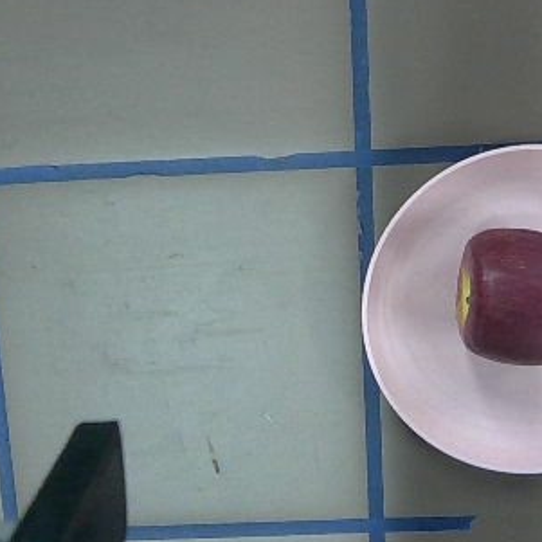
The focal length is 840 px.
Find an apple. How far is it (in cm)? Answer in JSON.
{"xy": [528, 296], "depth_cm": 43.6}
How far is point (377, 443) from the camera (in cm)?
53.7
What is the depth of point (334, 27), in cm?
49.9
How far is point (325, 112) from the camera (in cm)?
50.6
